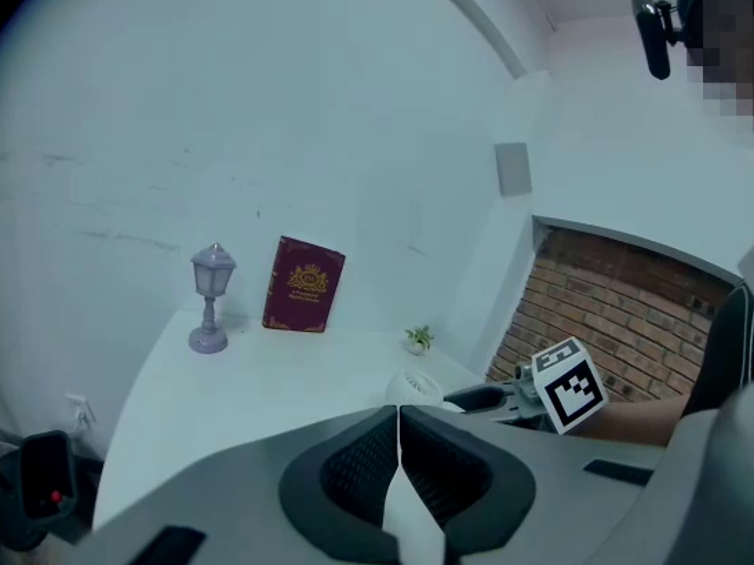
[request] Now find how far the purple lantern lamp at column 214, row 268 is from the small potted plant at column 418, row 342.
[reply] 525 mm
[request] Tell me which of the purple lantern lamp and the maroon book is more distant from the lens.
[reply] My answer is the maroon book.
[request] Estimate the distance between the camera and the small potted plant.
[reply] The small potted plant sits about 613 mm away.
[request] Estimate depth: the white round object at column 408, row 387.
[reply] It's about 238 mm away.
